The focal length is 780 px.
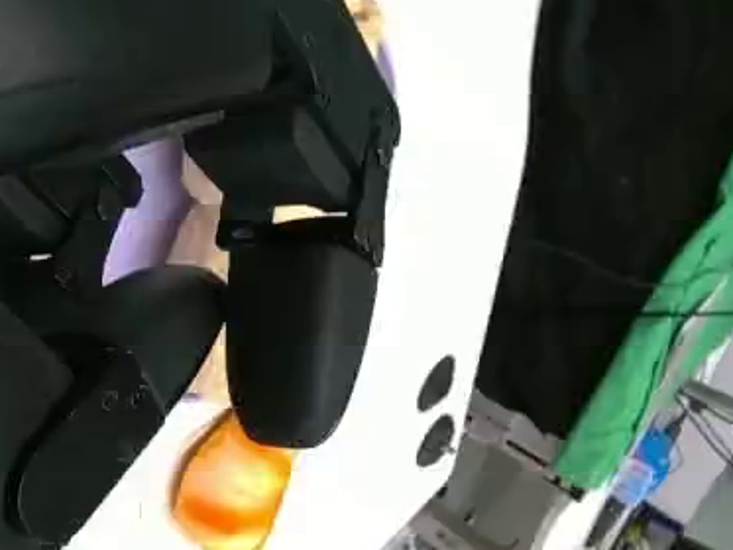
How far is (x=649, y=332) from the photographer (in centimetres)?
89.4

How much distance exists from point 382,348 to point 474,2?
0.789 feet

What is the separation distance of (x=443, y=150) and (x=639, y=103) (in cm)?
41.0

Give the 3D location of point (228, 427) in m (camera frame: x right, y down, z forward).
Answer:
(-0.076, 0.084, 0.421)

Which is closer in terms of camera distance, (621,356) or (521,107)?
(521,107)

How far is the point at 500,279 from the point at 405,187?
1.631ft

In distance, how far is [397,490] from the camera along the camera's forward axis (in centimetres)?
70.5

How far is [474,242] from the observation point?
0.625m

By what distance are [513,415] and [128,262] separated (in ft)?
2.420

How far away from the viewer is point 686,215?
0.862 m

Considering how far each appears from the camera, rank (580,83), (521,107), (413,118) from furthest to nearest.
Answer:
(580,83), (521,107), (413,118)

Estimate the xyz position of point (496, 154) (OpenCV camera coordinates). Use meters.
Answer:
(0.095, -0.090, 0.593)

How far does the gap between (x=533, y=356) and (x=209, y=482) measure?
63.1cm

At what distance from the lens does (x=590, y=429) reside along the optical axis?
893 mm

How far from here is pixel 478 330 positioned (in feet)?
2.346

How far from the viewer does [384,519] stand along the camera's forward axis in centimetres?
70.6

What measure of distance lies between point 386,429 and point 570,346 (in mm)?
392

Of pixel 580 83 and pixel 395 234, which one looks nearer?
pixel 395 234

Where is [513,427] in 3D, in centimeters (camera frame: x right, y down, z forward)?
(17.9, 18.9, 97.6)

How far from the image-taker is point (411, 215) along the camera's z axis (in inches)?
20.50

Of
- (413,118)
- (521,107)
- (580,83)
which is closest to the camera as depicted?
(413,118)

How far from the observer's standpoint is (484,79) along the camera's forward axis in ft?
1.741
